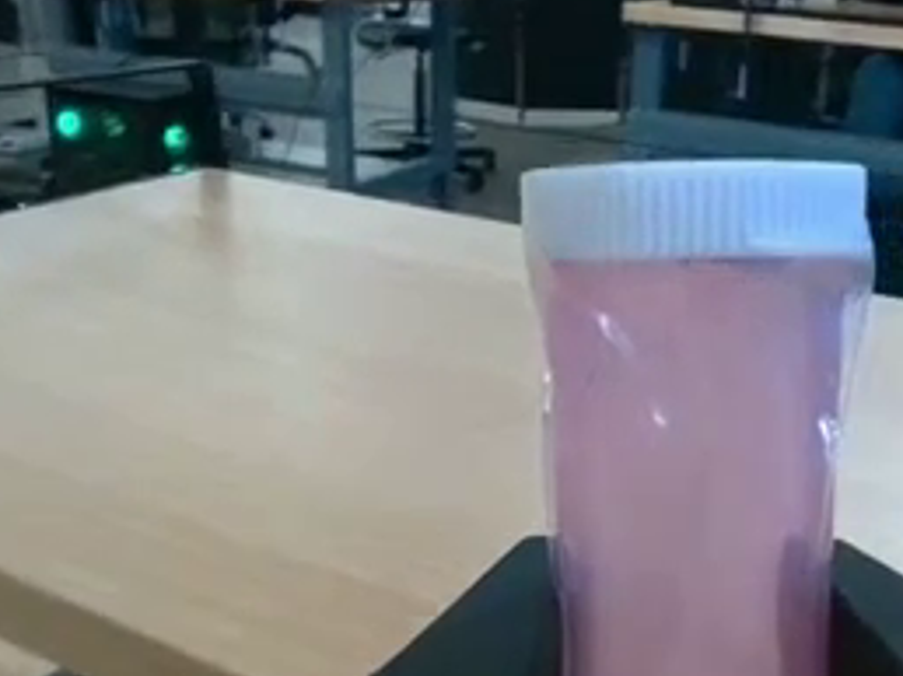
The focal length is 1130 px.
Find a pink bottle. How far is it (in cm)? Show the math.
Position in the image: (691, 600)
Edges: (554, 565), (831, 565)
Apparent size = 831 - 554 = 277 px
Actual size ≈ 2.2 cm
Depth = focal length · actual size / apparent size = 1130 · 2.2 / 277 = 9.0 cm
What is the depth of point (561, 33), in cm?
474.0
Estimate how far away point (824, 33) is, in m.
2.707
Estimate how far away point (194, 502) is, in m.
0.169
